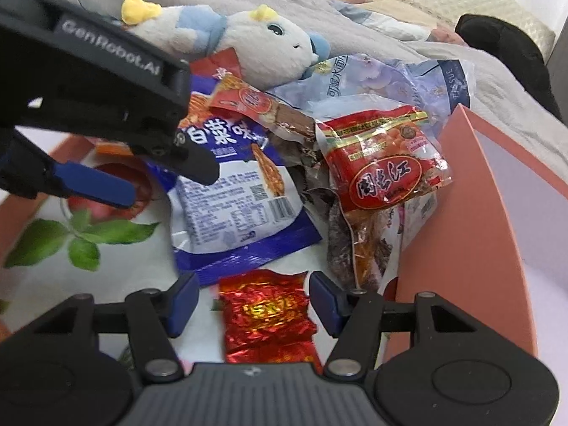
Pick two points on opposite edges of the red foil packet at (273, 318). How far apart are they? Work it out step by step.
Actual span ≈ 4.9 cm
Endpoints: (222, 323), (308, 316)
Span in the image = √((308 - 222)² + (323 - 316)²) = 86 px
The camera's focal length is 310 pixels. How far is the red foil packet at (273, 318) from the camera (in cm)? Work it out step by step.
Distance = focal length × actual span / span in the image = 310 × 4.9 / 86 = 17.7 cm
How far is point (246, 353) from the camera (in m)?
0.158
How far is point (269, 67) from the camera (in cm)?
33.0
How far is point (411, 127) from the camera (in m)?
0.209
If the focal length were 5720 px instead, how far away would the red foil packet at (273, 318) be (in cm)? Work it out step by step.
Distance = focal length × actual span / span in the image = 5720 × 4.9 / 86 = 325.9 cm
